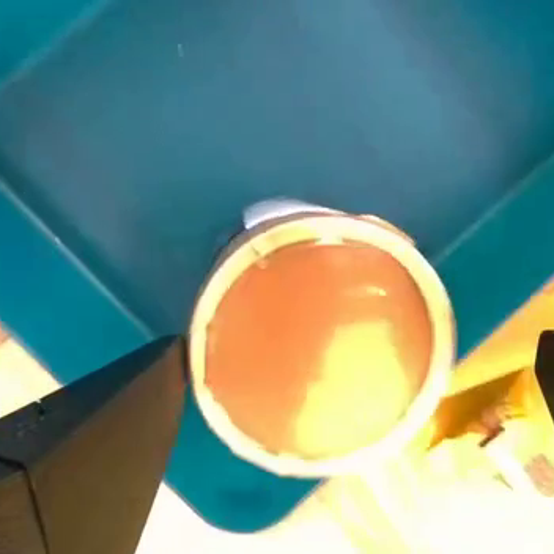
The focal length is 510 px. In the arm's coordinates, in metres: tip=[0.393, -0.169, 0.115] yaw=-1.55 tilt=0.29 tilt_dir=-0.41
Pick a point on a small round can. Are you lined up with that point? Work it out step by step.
Small round can: at (321, 364)
Spot straight below the gripper: (376, 360)
Error right in the picture ~ -0.012 m
Error up in the picture ~ -0.001 m
Picture right, in the arm's axes = (cos(yaw), sin(yaw)) = (cos(-1.55), sin(-1.55)) = (0.021, -1.000)
Picture up, in the arm's axes = (-sin(yaw), cos(yaw)) = (1.000, 0.021)
Move = error right * picture right + error up * picture up = -0.012 * (0.021, -1.000) + (-0.001) * (1.000, 0.021) = (-0.001, 0.012) m
New position = tip + move = (0.393, -0.169) + (-0.001, 0.012) = (0.392, -0.157) m
Length of the move = sqrt((-0.001)**2 + 0.012**2) = 0.012 m
Lined up (within 0.02 m)? 0.012 < 0.02, so yes
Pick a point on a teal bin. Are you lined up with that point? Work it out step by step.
Teal bin: at (296, 136)
Spot straight below the gripper: (376, 360)
Error right in the picture ~ -0.010 m
Error up in the picture ~ 0.065 m
Picture right, in the arm's axes = (cos(yaw), sin(yaw)) = (cos(-1.55), sin(-1.55)) = (0.021, -1.000)
Picture up, in the arm's axes = (-sin(yaw), cos(yaw)) = (1.000, 0.021)
Move = error right * picture right + error up * picture up = -0.010 * (0.021, -1.000) + 0.065 * (1.000, 0.021) = (0.065, 0.011) m
New position = tip + move = (0.393, -0.169) + (0.065, 0.011) = (0.458, -0.158) m
Length of the move = sqrt(0.065**2 + 0.011**2) = 0.066 m
Lined up (within 0.02 m)? 0.066 >= 0.02, so no
